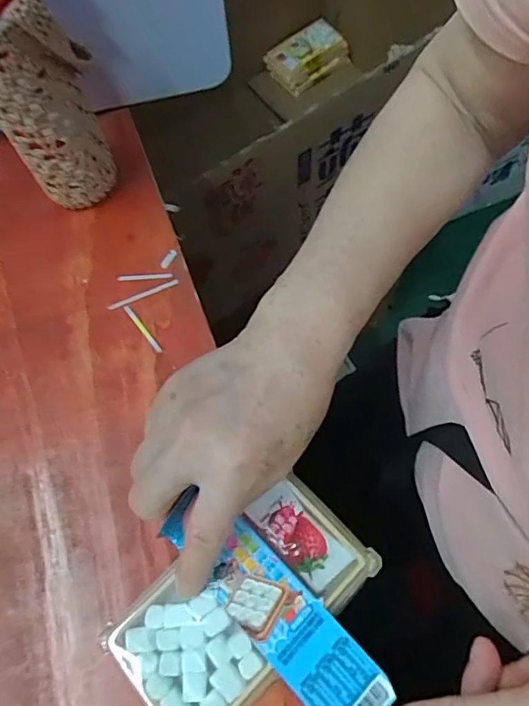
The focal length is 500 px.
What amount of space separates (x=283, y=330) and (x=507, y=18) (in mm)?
176

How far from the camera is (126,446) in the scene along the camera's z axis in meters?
0.312

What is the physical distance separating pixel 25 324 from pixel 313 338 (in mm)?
206

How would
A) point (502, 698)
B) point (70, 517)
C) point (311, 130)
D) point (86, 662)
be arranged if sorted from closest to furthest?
point (502, 698)
point (86, 662)
point (70, 517)
point (311, 130)

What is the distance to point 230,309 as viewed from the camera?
73.5 centimetres

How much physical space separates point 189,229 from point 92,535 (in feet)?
1.199

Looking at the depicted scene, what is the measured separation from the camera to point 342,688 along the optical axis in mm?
246

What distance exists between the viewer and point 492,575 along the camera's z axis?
1.010 feet

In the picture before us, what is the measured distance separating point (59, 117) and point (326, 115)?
33.1 centimetres

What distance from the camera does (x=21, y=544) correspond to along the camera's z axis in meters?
0.293

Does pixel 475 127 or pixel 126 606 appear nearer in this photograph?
pixel 126 606

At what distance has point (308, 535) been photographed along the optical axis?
10.98 inches

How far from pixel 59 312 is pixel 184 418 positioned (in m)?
0.156

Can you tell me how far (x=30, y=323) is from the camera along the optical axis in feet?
1.140

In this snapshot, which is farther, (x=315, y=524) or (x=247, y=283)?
(x=247, y=283)

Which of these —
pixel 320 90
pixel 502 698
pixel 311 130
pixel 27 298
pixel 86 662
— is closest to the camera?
pixel 502 698

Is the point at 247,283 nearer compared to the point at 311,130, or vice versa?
the point at 311,130

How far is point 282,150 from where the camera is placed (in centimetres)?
55.8

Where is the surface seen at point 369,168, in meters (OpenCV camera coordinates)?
(0.066, -0.115, 0.313)

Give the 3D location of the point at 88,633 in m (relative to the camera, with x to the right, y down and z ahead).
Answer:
(-0.096, 0.153, 0.274)

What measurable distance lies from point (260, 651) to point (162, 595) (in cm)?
5.9

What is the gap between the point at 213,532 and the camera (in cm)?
24.4

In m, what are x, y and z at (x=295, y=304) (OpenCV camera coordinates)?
(0.017, -0.027, 0.276)
